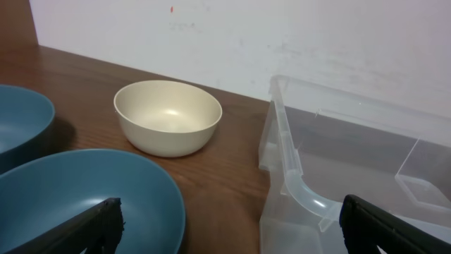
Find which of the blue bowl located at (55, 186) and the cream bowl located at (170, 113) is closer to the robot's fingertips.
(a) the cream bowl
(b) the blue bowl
(b) the blue bowl
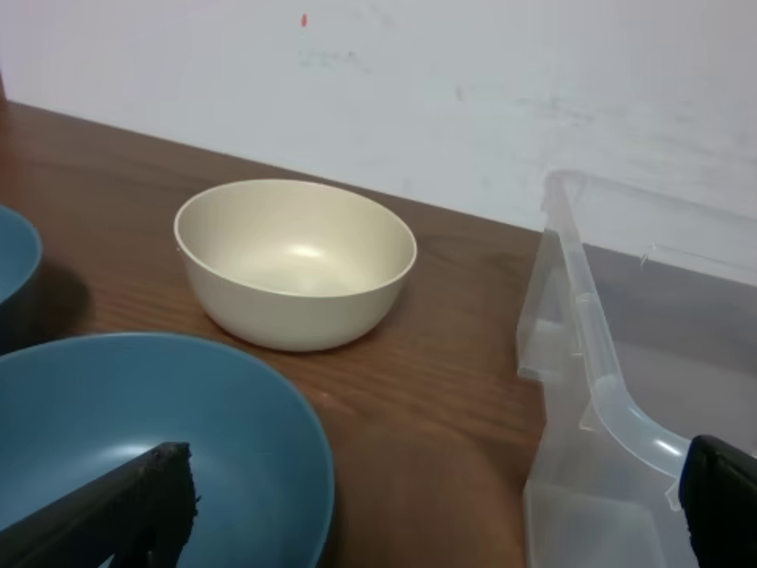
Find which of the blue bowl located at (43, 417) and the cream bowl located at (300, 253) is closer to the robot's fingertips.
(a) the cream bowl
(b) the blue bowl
(b) the blue bowl
